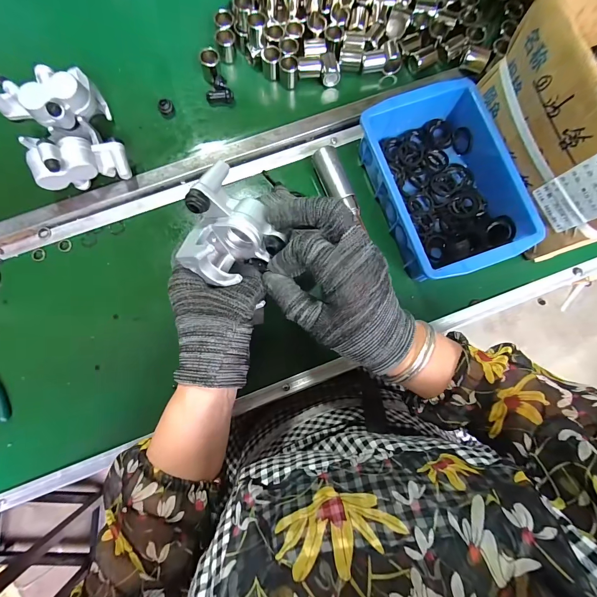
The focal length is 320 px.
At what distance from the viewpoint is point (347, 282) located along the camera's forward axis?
0.693 ft

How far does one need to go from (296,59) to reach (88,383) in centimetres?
45.9

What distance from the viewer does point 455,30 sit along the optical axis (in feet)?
1.310

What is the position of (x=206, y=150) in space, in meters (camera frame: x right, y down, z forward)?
(-0.114, -0.184, 0.393)

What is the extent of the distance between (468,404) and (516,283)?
218 millimetres

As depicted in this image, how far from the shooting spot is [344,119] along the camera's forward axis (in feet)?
1.314

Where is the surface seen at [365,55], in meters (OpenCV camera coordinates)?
(0.086, -0.309, 0.402)

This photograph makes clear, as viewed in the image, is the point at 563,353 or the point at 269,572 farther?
the point at 563,353

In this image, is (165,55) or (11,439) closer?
(11,439)

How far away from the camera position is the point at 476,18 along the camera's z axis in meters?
0.397

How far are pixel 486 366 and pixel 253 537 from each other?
0.200 metres

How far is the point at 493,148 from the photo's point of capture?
0.357 m

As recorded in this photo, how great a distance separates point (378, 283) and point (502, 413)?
0.150 meters

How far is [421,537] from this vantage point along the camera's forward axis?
17.2cm

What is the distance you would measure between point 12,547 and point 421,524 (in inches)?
54.68

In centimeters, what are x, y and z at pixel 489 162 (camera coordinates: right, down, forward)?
(22.0, -15.8, 36.7)

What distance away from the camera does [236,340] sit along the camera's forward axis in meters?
0.236

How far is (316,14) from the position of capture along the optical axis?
402 millimetres

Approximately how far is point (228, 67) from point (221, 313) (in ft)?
1.201

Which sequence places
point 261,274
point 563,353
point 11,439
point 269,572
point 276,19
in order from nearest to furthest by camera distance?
1. point 269,572
2. point 261,274
3. point 11,439
4. point 276,19
5. point 563,353

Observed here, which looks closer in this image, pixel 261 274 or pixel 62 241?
pixel 261 274

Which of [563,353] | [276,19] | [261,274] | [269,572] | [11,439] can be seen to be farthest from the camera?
[563,353]

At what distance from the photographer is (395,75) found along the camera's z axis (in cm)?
42.4
